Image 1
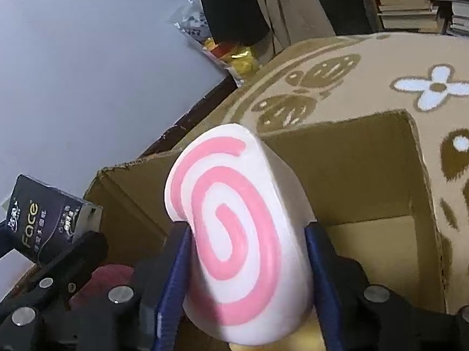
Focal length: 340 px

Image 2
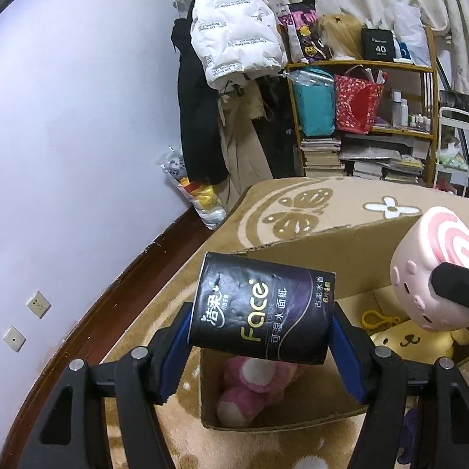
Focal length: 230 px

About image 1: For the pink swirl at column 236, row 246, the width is 1.6 inches.
